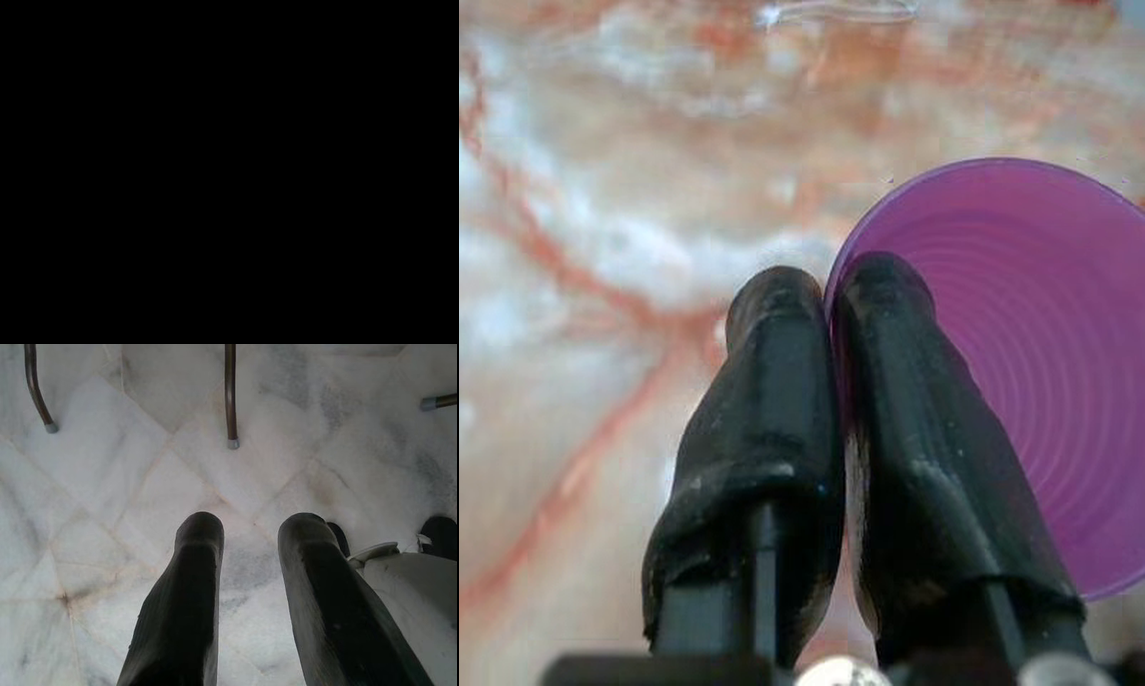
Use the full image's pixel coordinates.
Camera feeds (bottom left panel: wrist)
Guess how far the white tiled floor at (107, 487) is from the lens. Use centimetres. Approximately 67.6 centimetres
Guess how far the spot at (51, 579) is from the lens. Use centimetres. Approximately 71.3 centimetres
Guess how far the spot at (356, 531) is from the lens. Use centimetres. Approximately 60.5 centimetres
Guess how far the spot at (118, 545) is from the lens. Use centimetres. Approximately 67.9 centimetres
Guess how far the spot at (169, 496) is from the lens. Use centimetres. Approximately 65.4 centimetres
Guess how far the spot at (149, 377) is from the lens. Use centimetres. Approximately 65.0 centimetres
